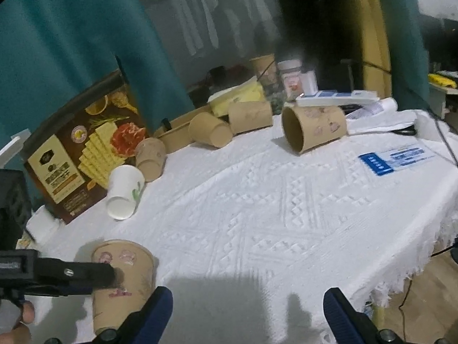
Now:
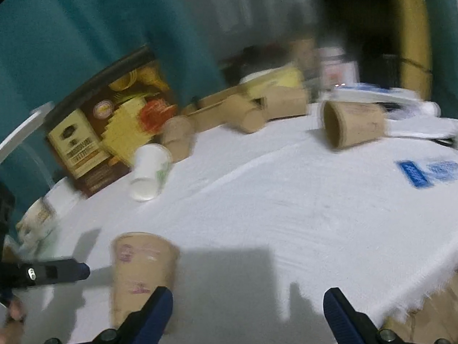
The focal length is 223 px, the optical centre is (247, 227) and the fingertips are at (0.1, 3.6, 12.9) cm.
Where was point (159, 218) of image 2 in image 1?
[136, 233]
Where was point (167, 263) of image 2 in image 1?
[145, 268]
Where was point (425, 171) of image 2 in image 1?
[389, 160]
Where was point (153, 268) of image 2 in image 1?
[131, 272]
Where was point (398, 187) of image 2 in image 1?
[363, 178]
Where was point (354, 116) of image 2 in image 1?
[316, 119]
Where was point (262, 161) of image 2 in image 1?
[230, 171]
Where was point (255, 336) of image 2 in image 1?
[240, 334]
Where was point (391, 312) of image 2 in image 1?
[373, 297]
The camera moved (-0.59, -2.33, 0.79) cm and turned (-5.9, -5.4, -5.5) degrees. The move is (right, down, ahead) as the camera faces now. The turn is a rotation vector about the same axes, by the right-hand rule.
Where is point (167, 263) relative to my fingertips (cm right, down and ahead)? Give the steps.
Match in image 1: (145, 268)
Lens distortion: significant, but it mostly cancels in the depth
With the camera's turn undone = (145, 268) rotated by (5.9, 5.4, 5.5) degrees = (168, 235)
Disparity in y = 235 − 263 = -28 px
Pixels from centre = 235 − 227 = 8 px
Depth = (focal length × move down − pixels from centre × move ahead) / disparity = (223 × (-2.33) − 8 × 0.79) / (-28) = (-519.59 − 6.32) / (-28) = -525.91 / (-28) = 18.8 cm
Right of the camera ≈ -7.1 cm
Down from the camera ≈ 3.1 cm
Offset = (right, down, depth) − fingertips = (-7.1, 3.1, 18.8) − (0.1, 3.6, 12.9) = (-7.2, -0.5, 5.9) cm
Between the fingers? no
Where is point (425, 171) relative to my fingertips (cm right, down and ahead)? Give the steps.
Match in image 1: (389, 160)
Lens distortion: too large to triangulate
Estimated depth ≈ 21.4 cm
Right of the camera ≈ 23.2 cm
Down from the camera ≈ -7.3 cm
Offset = (right, down, depth) − fingertips = (23.2, -7.3, 21.4) − (0.1, 3.6, 12.9) = (23.1, -10.9, 8.5) cm
Between the fingers? no
